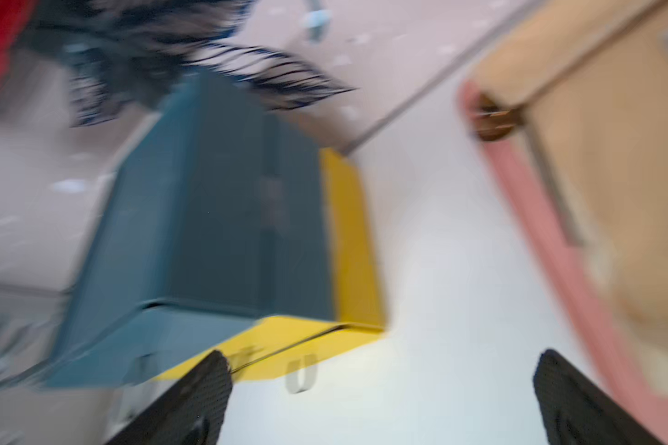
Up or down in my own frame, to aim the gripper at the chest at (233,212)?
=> down
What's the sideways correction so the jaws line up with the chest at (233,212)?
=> 11 centimetres to the left
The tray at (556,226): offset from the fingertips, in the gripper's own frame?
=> 15 centimetres to the right; 6 centimetres down; 16 centimetres forward
